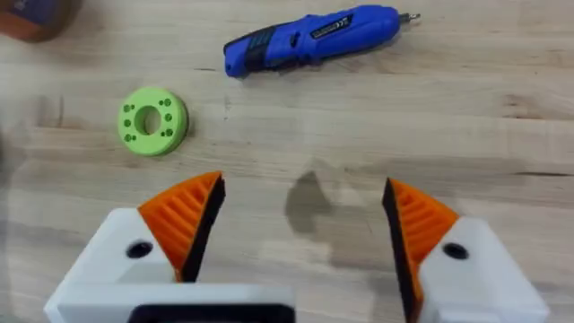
the disc - width:
91 millimetres.
the disc vs the screwdriver closest:
The screwdriver.
Distance (the disc near (x=153, y=120), the screwdriver near (x=308, y=40)):
227 millimetres.
